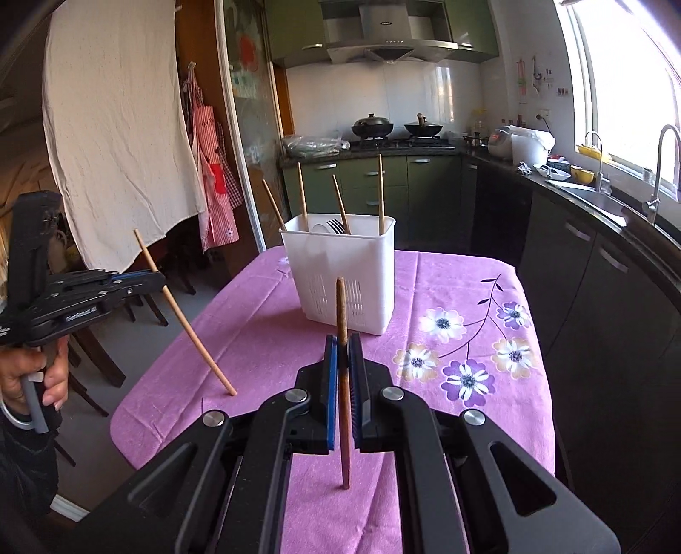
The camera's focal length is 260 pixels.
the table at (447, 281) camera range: 0.460 metres
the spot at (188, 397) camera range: 0.306 metres
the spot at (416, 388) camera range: 0.290 metres
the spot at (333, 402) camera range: 0.083 metres
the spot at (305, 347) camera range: 0.373 metres
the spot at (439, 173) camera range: 1.646 metres
